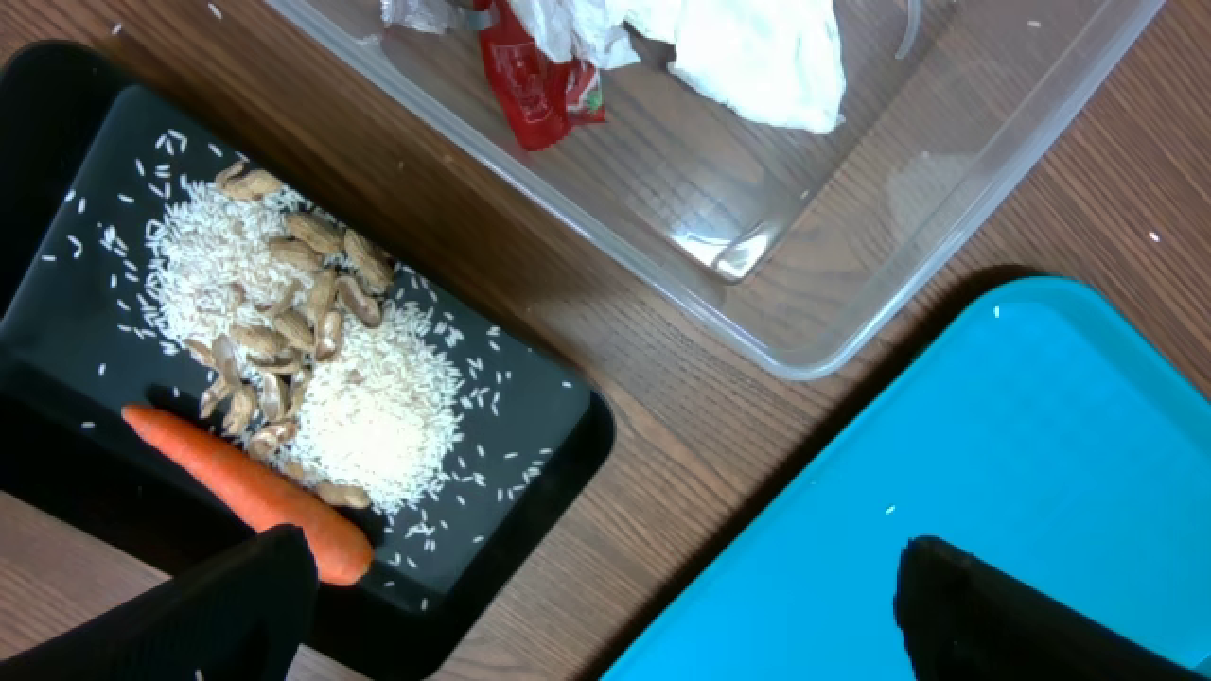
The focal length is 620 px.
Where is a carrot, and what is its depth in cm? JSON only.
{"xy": [239, 481], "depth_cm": 29.1}
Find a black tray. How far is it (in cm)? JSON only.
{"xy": [549, 436], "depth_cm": 31.0}
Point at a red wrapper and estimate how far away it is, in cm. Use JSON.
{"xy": [530, 86], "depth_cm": 23.4}
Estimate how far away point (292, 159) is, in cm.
27.1
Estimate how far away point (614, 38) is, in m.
0.235
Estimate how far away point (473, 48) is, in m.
0.256
